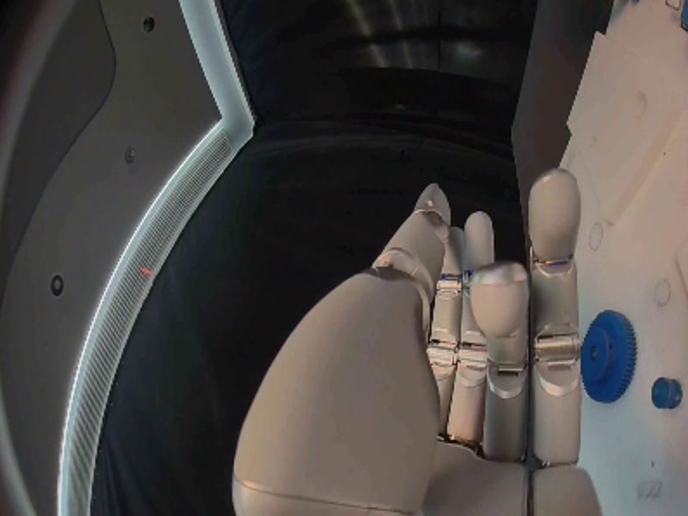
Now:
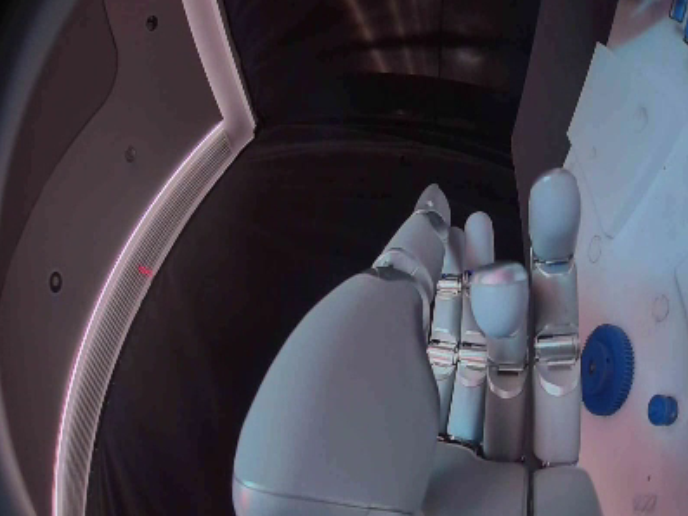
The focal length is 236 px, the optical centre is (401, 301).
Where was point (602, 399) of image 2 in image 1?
[605, 385]
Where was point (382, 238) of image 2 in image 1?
[381, 236]
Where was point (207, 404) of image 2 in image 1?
[210, 402]
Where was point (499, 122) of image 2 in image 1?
[499, 114]
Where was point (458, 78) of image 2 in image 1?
[457, 71]
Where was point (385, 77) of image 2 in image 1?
[384, 71]
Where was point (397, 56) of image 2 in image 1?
[396, 50]
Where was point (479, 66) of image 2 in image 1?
[478, 59]
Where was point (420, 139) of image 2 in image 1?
[419, 133]
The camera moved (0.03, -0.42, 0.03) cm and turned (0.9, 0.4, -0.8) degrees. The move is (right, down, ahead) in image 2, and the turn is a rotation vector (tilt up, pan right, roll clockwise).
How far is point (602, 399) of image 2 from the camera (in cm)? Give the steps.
Match in image 1: (605, 385)
Lens distortion: too large to triangulate
Estimated depth ≈ 13.6 cm
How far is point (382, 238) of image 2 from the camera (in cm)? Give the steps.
Match in image 1: (381, 236)
Lens distortion: too large to triangulate
Estimated depth ≈ 84.4 cm
